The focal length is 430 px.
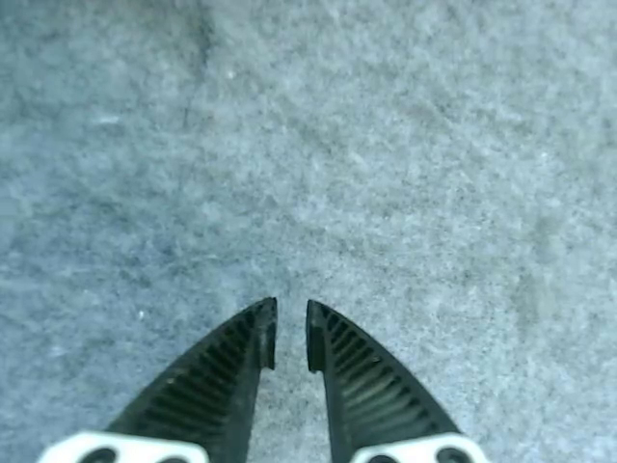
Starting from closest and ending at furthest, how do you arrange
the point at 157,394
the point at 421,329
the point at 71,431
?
1. the point at 157,394
2. the point at 71,431
3. the point at 421,329

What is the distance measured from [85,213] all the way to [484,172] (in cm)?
12.2

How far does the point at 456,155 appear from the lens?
0.142 metres

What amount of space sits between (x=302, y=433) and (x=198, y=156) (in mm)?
86

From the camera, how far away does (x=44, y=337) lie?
4.55 inches

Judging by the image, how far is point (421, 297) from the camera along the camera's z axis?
0.137 metres

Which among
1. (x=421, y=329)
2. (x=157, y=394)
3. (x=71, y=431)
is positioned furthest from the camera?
(x=421, y=329)

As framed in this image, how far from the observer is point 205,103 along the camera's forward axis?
127 millimetres

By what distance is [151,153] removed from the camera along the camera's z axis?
12.3cm

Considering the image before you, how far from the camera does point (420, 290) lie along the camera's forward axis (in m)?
0.137

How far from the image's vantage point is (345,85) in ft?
0.445

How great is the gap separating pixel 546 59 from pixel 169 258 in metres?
0.141

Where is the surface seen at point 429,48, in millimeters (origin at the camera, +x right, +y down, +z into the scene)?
(36, -60, 142)

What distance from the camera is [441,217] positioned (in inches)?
5.51

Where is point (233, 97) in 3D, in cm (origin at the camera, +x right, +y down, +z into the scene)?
(-2.6, -4.0, 12.9)

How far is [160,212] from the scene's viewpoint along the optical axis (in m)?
0.123

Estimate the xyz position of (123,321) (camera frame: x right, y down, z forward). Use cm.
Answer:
(-5.4, 2.5, 12.0)

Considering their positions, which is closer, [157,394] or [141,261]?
[157,394]

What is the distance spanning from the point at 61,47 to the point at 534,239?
15.6 cm

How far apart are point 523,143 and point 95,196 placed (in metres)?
0.134

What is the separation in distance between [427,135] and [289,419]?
0.097m

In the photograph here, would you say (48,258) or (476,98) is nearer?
(48,258)
